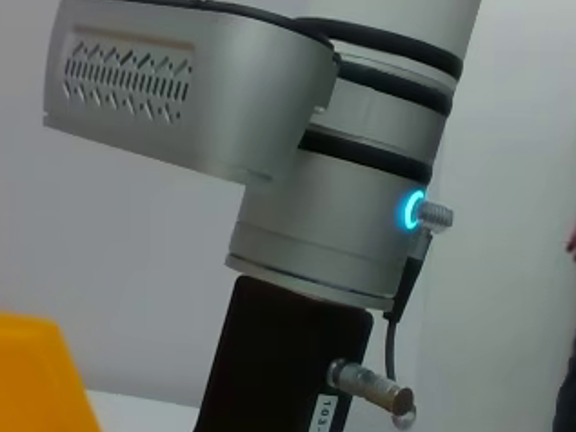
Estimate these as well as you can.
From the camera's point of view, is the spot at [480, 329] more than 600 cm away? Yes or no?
no

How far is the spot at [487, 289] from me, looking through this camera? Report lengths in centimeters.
The camera is 259.0 cm from the spot at [487, 289].

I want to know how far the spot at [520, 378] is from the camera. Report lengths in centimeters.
Depth: 258.8 cm.

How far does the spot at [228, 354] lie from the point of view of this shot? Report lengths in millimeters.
Roughly 340 mm.

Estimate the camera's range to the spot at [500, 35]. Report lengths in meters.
2.561 m from the camera.

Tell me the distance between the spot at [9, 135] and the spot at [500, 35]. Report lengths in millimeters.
Around 1865 mm, point to point.

